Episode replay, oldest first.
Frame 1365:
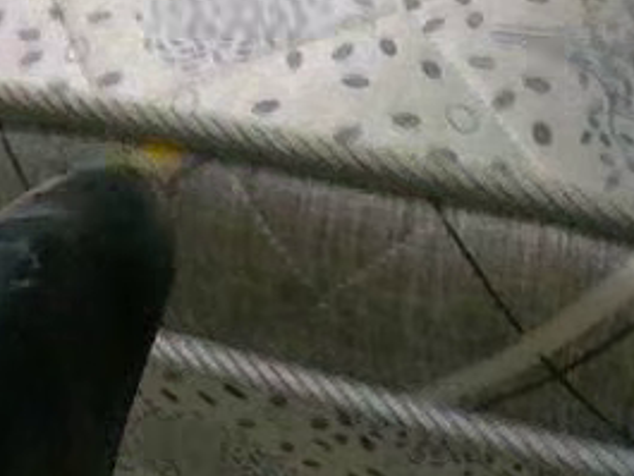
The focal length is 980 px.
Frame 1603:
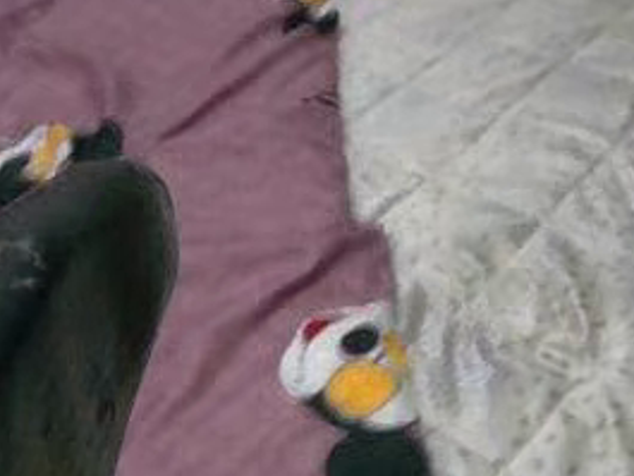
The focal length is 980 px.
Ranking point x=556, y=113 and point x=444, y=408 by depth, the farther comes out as point x=556, y=113.
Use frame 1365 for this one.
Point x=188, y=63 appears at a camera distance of 12.2 inches.
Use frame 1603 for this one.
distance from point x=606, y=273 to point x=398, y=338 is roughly 5.7 inches
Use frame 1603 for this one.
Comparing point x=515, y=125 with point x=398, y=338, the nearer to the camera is point x=398, y=338.
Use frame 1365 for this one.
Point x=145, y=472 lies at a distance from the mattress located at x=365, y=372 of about 5.5 inches.
